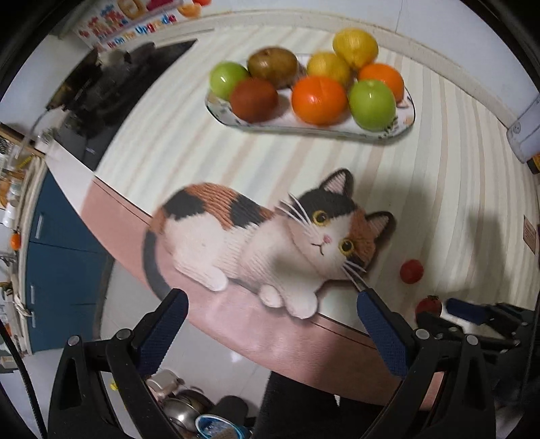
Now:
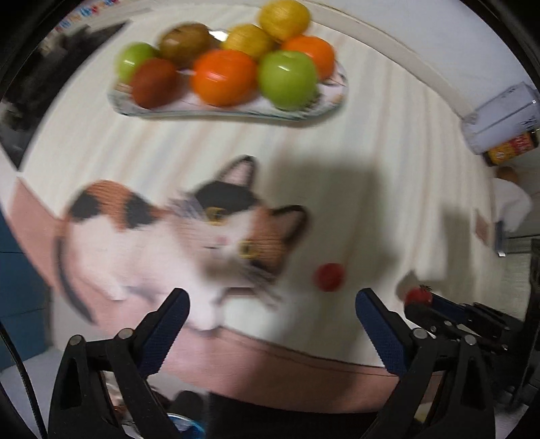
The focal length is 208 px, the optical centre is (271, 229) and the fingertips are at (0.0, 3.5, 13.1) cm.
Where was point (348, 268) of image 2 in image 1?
[424, 266]
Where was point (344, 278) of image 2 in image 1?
[422, 273]
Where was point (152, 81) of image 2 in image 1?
[254, 98]
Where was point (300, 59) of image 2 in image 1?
[381, 88]
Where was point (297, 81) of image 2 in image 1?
[382, 108]
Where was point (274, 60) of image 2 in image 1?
[360, 89]
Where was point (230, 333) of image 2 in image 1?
[325, 321]
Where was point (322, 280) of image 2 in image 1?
[405, 275]
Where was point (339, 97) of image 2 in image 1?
[409, 118]
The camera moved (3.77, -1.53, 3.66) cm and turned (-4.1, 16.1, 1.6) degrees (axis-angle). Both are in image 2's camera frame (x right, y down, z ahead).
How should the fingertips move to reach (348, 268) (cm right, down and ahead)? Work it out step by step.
Same point in image 1: (424, 266)
Lens distortion: too large to triangulate
Depth by eye ≈ 18.4 cm
Right of the camera ≈ 7.3 cm
Down from the camera ≈ 3.7 cm
Offset = (right, down, depth) − fingertips = (7.3, 3.7, 18.4) − (0.0, 3.5, 13.1) = (7.3, 0.2, 5.3) cm
Between the fingers? no
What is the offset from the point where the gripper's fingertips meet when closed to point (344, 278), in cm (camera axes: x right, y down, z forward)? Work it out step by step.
Same point in image 1: (422, 273)
Lens distortion: too large to triangulate
Depth by eye ≈ 16.9 cm
Right of the camera ≈ 6.3 cm
Down from the camera ≈ 4.2 cm
Offset = (right, down, depth) − fingertips = (6.3, 4.2, 16.9) − (0.0, 3.5, 13.1) = (6.3, 0.7, 3.8) cm
Between the fingers? no
